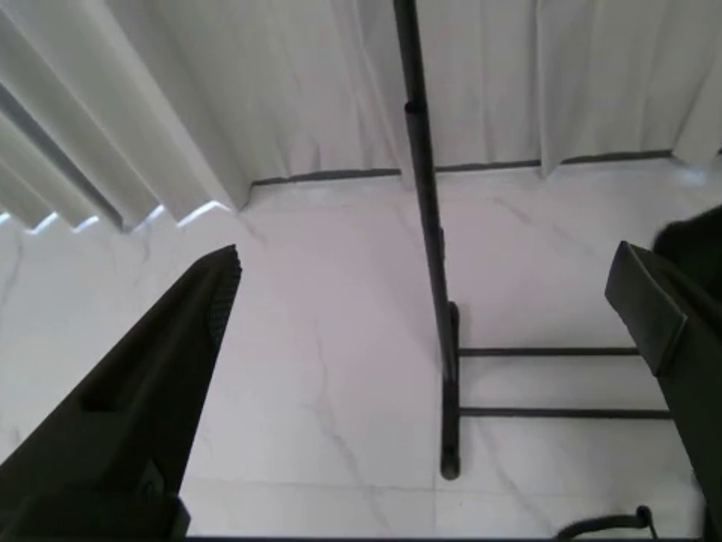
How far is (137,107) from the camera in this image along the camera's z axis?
4.363ft

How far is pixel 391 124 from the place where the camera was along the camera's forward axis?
1.324 m

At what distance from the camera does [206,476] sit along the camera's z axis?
111.3 centimetres

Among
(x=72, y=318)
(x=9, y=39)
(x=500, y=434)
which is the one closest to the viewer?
(x=500, y=434)

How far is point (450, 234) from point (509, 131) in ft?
1.147

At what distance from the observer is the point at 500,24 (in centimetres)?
116.6

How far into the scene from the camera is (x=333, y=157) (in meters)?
1.533

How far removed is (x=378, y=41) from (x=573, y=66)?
510mm

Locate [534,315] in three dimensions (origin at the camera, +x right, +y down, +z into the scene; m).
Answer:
(0.427, 0.109, 1.181)

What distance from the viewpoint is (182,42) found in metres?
1.233

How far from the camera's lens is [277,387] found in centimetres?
120.3

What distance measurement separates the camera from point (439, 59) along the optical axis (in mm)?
1253

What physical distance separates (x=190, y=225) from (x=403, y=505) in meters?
1.070

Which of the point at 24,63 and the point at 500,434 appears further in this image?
the point at 24,63

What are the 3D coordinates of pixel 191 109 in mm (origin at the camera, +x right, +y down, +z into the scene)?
(-446, -429, 1317)

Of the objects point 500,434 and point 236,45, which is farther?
point 236,45

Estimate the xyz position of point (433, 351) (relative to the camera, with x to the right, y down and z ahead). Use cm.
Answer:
(17.7, 19.4, 117.6)

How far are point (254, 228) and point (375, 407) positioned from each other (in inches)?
27.46

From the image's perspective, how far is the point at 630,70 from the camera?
3.996ft

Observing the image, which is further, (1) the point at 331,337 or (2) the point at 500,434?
(1) the point at 331,337

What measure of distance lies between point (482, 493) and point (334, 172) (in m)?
1.020

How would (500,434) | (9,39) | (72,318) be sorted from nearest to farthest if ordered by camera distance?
(500,434)
(9,39)
(72,318)

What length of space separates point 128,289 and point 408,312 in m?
0.844
